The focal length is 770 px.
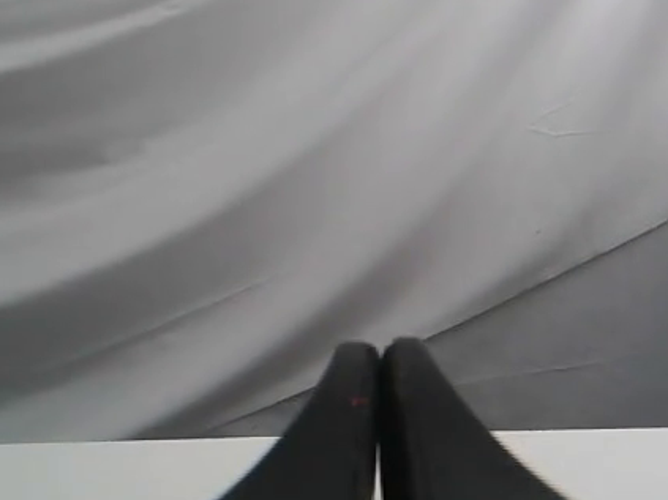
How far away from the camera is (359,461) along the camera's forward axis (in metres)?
0.082

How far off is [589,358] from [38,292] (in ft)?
2.892

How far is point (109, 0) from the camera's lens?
1.158 meters

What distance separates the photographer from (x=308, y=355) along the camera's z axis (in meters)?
1.269

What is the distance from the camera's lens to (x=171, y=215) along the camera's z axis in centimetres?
119.9

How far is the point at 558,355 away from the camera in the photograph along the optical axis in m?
1.287

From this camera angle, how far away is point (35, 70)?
116.6 cm

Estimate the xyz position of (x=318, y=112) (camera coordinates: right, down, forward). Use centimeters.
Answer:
(-2.4, -21.0, 118.1)

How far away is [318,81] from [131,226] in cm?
35.9

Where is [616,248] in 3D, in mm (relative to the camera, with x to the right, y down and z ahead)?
(459, -3, 1246)

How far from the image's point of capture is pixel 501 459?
8.3 centimetres

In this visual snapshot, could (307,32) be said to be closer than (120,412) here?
Yes

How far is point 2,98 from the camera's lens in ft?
3.847

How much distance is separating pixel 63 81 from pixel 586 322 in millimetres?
901

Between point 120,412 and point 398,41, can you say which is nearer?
point 398,41

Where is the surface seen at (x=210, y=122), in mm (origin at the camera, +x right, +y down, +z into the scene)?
(-186, -194, 1184)

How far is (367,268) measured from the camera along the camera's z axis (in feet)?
4.037

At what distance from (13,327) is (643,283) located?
996mm

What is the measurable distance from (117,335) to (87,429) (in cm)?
16.8

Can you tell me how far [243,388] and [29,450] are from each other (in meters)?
0.523
